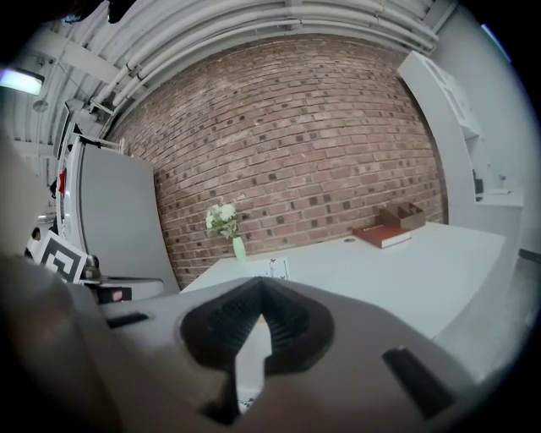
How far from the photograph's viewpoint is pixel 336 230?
630 millimetres

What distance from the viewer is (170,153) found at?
75.1 cm

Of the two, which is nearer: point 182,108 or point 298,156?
point 298,156

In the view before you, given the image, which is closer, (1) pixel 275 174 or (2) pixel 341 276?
(2) pixel 341 276

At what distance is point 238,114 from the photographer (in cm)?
65.6

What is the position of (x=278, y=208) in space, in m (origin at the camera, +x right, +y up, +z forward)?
(0.077, 0.043, 0.670)

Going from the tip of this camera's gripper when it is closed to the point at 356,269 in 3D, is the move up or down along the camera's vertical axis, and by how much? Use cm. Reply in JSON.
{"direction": "down", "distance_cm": 10.9}

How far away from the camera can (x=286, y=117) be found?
2.030 ft

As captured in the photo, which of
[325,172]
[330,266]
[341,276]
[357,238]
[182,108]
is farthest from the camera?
[182,108]

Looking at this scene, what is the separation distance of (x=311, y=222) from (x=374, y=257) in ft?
1.14

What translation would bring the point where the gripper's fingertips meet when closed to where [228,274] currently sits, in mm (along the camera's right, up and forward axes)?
(-144, -196, 405)

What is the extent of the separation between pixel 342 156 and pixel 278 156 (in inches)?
14.00

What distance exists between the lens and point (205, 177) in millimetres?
720

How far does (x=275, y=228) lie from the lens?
0.68 metres

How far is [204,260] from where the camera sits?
30.24 inches

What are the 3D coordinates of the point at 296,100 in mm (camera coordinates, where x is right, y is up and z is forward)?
(195, 699, 598)

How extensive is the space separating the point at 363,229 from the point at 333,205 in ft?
0.66

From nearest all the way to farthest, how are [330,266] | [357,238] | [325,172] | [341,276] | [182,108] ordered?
[341,276] → [330,266] → [357,238] → [325,172] → [182,108]

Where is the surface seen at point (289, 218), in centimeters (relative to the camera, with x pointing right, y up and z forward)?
(13.5, -1.1, 66.6)

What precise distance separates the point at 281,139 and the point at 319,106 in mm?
325

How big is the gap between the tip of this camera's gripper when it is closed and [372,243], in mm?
569

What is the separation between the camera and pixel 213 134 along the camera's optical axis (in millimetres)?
690

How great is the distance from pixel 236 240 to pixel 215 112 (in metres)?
0.84

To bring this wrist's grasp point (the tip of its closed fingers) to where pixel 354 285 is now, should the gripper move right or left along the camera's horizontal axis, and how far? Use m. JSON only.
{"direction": "right", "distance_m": 0.240}

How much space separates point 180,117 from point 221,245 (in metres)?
1.00

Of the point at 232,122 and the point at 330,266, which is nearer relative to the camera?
the point at 330,266

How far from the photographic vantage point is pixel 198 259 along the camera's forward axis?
30.56 inches
